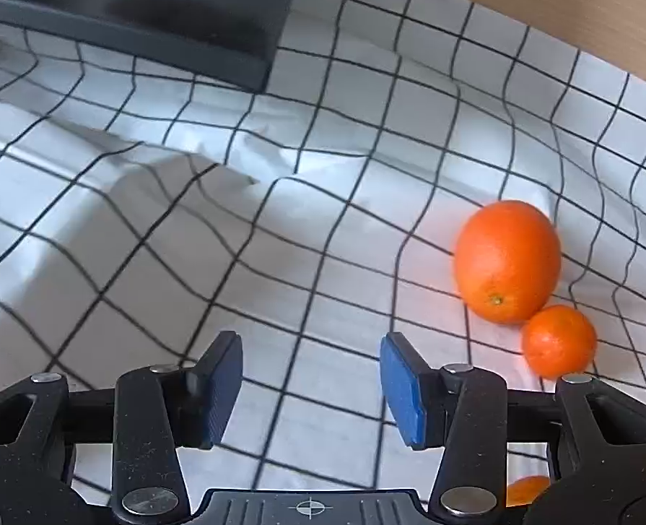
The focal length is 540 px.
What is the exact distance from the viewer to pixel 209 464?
7.93 inches

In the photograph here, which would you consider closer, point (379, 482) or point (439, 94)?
point (379, 482)

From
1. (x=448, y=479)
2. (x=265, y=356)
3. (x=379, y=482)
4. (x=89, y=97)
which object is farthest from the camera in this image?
(x=89, y=97)

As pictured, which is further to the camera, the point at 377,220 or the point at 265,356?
the point at 377,220

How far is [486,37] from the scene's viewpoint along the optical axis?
1.248ft

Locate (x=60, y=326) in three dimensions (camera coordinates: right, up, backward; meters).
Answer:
(-0.108, -0.028, -0.205)

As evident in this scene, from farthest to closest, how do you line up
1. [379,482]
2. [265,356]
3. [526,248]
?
[526,248] > [265,356] > [379,482]

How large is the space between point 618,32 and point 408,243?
0.247m

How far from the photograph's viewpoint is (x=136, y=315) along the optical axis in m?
0.237

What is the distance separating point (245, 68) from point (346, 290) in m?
0.139

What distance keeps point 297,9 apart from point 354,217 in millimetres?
170

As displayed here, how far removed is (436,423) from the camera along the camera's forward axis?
0.106 meters

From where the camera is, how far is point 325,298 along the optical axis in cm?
30.4

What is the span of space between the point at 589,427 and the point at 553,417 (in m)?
0.012

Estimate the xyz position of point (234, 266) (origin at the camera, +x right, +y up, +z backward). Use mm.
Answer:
(-49, -2, -298)

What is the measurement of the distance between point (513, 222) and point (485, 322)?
6.6cm

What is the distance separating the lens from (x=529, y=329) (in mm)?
294

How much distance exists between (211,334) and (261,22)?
0.164 meters

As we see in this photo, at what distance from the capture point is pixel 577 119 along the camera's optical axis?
15.67 inches

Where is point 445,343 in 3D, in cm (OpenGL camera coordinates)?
(7.0, -4.7, -30.1)

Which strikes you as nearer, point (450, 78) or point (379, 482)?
point (379, 482)

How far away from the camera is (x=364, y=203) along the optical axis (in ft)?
1.130

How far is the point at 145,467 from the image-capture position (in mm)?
68
